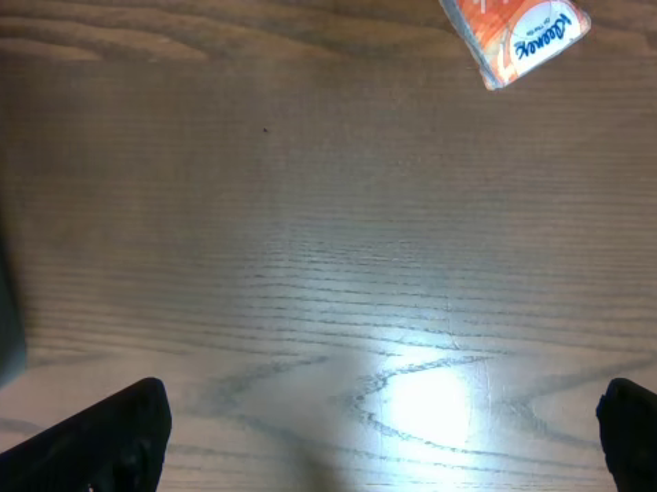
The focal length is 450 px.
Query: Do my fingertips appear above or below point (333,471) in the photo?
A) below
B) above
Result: B
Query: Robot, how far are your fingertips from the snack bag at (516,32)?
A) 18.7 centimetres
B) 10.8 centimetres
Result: A
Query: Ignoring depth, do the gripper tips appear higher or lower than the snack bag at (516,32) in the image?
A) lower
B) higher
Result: A
